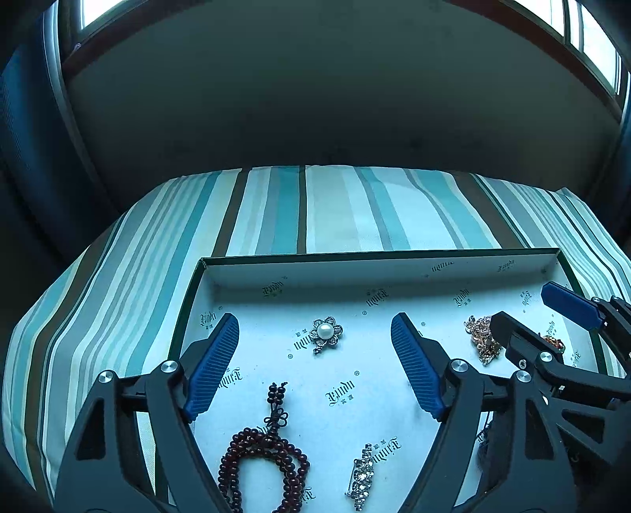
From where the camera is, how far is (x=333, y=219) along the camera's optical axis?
0.237 m

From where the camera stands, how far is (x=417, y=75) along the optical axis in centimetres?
37.2

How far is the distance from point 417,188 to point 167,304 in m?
0.309

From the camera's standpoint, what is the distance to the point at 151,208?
0.954 ft

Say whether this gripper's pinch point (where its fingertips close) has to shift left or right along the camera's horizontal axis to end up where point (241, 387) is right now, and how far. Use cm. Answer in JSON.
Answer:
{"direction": "left", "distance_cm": 4.7}

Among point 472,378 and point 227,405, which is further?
point 227,405

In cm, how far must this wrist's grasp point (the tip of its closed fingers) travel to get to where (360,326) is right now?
4.3

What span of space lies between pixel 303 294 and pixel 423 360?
108 millimetres

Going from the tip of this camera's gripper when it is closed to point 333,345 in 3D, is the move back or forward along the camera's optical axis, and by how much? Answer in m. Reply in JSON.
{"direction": "forward", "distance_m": 0.020}

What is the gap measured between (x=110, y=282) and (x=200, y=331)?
0.572 feet

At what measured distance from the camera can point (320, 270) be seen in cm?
16.3

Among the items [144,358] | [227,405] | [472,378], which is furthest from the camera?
[144,358]

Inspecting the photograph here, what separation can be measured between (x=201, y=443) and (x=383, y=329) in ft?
0.473

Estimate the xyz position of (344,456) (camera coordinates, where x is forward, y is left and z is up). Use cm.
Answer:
(10.3, -1.7, -11.5)

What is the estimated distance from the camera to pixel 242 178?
31.7 centimetres

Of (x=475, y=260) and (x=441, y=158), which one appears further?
(x=441, y=158)

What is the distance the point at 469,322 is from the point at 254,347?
157 mm

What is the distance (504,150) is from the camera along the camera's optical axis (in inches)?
18.98

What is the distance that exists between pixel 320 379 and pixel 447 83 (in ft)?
1.936

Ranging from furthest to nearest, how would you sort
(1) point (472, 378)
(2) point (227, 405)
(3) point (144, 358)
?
1. (3) point (144, 358)
2. (2) point (227, 405)
3. (1) point (472, 378)

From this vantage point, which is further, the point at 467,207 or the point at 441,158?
the point at 441,158

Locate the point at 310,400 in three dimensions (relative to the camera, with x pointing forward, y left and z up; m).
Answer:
(0.128, 0.003, -0.087)

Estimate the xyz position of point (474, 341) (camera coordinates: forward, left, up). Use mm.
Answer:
(140, -115, -62)

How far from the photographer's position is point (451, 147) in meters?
0.501

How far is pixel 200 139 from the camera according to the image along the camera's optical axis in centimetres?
47.5

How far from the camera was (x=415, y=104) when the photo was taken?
42.7 cm

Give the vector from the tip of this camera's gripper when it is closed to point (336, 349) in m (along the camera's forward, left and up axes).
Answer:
(0.018, -0.014, -0.026)
